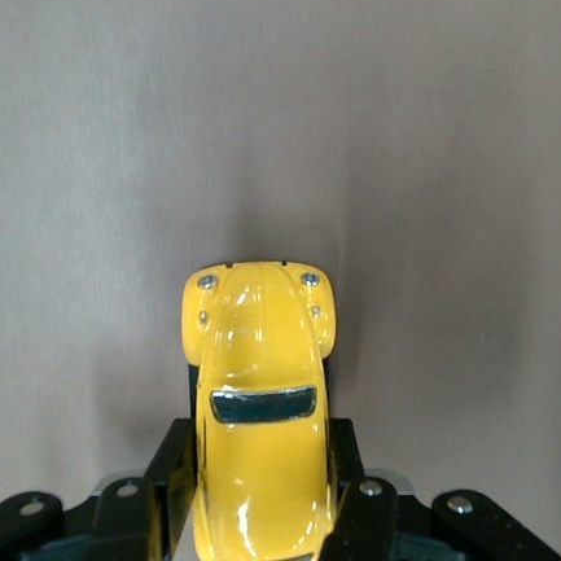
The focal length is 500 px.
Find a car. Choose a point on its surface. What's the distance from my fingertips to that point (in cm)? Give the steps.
Where the fingertips would meet: at (261, 445), depth ≈ 16.4 cm
Car: at (258, 320), depth ≈ 14.0 cm
Ahead = object depth - fingertip depth = 14.0 - 16.4 = -2.4 cm
Right of the fingertips ≈ 0.1 cm
Down from the fingertips ≈ -4.4 cm
Straight-line distance = √(ahead² + right² + down²) = √((-2.4)² + 0.1² + (-4.4)²) = 5.0 cm
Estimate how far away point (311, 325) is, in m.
0.145
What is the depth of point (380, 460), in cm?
17.4
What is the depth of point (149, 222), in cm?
15.9
